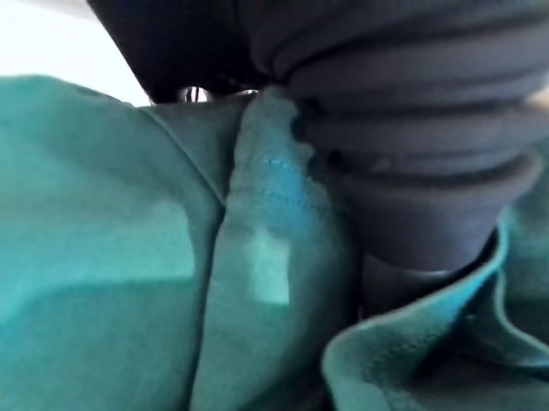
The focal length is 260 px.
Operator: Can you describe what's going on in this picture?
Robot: This is a close-up of green fabric with seams and folds filling most of the view. A dark, ridged, rounded part presses in from the upper right, and a bright white area shows in the top left corner.
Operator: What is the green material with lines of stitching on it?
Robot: Stitched green fabric
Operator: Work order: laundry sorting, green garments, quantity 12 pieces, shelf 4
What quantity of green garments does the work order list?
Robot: The work order lists 12 pieces.
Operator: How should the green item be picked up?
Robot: Gently pinch a loose fold
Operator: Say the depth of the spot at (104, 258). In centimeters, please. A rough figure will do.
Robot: 6 centimeters from the camera.
